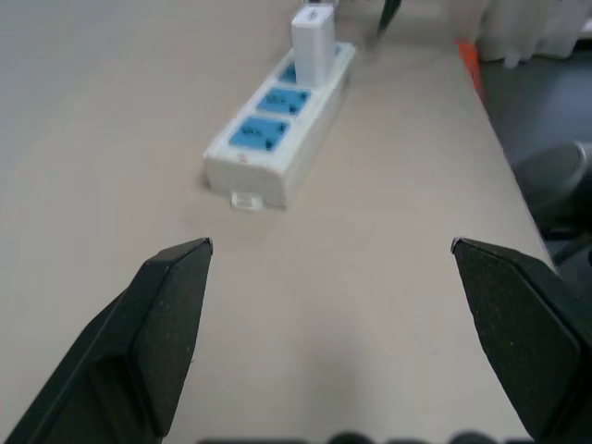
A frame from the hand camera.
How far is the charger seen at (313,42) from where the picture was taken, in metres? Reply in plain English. The charger seen at (313,42) is at a depth of 0.250 m.
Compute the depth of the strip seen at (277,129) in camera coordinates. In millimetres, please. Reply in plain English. The strip seen at (277,129) appears at a camera distance of 244 mm.
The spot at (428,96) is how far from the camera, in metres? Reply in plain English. Measured from the camera, the spot at (428,96) is 0.315 m away.
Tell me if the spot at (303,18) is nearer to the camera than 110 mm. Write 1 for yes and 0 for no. 0
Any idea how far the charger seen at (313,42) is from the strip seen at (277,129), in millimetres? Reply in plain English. Going straight from the charger seen at (313,42) to the strip seen at (277,129) covers 67 mm.
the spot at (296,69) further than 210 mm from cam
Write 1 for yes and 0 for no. 1
